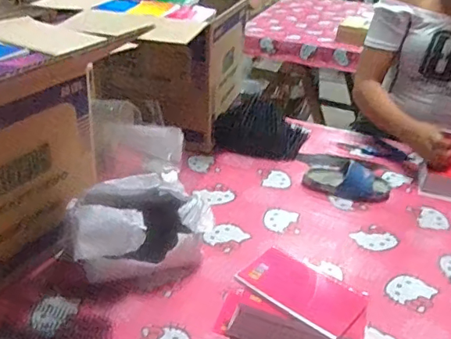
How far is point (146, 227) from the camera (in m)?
0.685
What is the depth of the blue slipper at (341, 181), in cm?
101.3
